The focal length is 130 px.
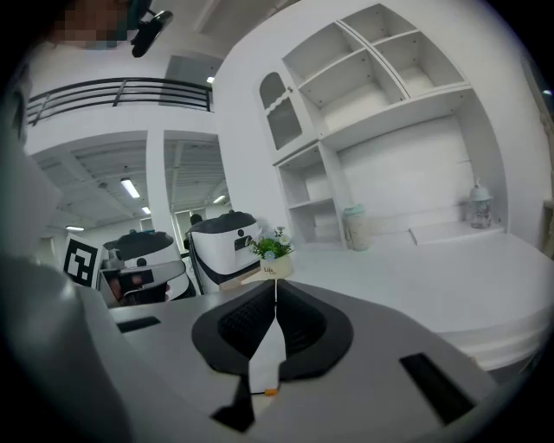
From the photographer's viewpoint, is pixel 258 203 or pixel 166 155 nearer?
pixel 258 203

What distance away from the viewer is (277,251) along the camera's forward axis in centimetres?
44.0

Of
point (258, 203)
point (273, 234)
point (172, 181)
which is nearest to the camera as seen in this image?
point (273, 234)

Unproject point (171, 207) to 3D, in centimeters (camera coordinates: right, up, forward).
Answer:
(-410.6, 43.6, 425.6)

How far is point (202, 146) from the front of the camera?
7.042 ft

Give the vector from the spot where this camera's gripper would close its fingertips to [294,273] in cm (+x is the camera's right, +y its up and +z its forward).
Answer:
(6.9, -15.2, 35.5)

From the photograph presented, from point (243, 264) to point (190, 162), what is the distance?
2857 millimetres

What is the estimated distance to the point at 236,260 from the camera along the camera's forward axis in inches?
33.75

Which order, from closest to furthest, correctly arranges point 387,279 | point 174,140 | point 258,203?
point 387,279 < point 258,203 < point 174,140

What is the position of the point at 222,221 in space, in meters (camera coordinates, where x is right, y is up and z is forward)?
(-0.394, -0.018, 0.881)

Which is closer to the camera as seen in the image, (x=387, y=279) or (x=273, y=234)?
(x=387, y=279)

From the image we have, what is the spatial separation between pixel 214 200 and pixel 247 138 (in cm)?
420.5

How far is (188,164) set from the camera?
101.59 inches

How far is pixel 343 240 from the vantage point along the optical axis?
534 millimetres

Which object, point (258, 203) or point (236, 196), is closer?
point (258, 203)

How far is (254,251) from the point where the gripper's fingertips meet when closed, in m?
0.387

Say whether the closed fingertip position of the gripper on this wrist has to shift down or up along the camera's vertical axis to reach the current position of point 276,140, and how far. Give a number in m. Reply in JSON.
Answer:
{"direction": "up", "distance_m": 0.478}

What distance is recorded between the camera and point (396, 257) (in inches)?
13.48

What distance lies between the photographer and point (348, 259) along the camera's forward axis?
45.6 cm

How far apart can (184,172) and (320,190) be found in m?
3.500

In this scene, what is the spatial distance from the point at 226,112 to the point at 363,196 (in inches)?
76.08

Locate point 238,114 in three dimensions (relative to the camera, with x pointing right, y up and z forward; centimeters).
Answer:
(-45.4, 119.5, 124.2)

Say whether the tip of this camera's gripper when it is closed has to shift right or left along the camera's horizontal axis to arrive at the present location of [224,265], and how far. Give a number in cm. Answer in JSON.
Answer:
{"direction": "left", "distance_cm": 34.6}

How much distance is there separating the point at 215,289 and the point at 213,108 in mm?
2675

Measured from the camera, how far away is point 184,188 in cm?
374.7

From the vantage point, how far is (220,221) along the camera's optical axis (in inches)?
34.39

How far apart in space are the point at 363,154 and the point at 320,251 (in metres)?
0.560
